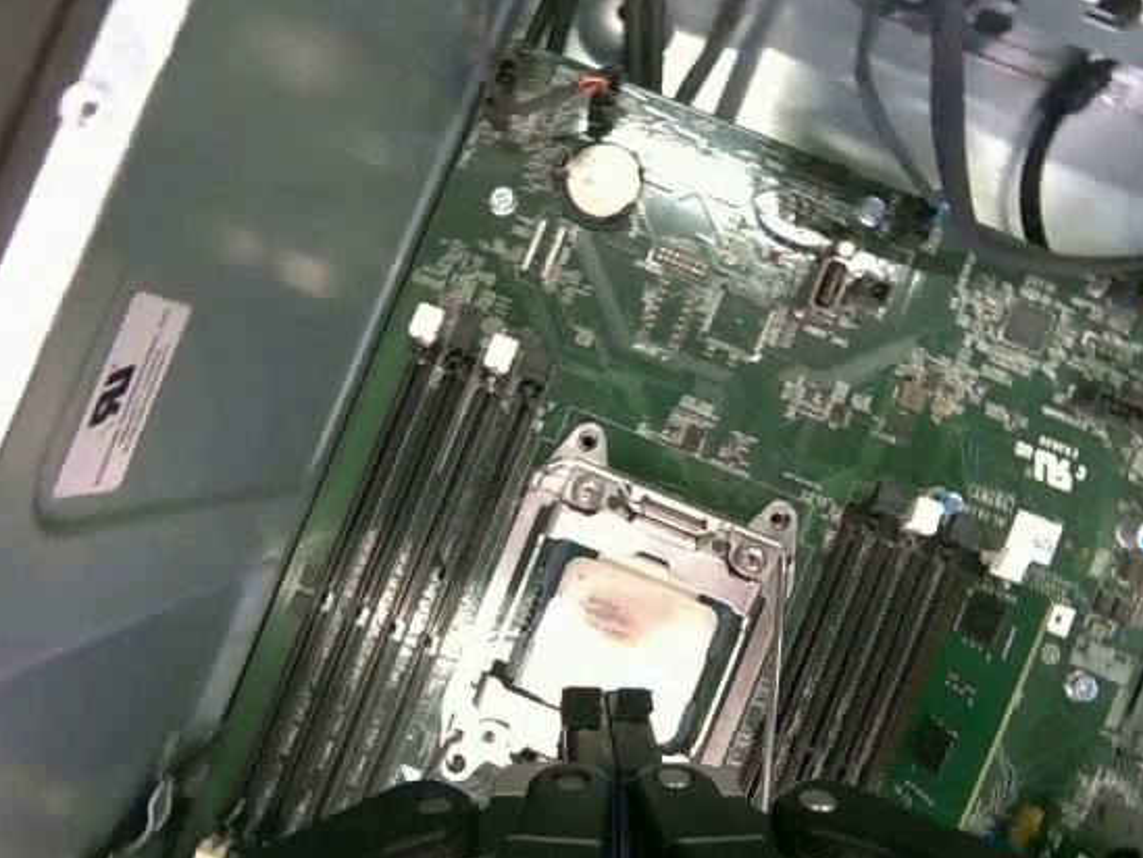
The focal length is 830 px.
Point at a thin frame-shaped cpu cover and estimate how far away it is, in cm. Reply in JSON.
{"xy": [615, 573], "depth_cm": 21.6}
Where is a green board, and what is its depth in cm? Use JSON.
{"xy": [735, 396], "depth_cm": 22.5}
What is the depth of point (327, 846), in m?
0.09
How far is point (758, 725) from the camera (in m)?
0.22
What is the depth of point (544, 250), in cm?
22.6
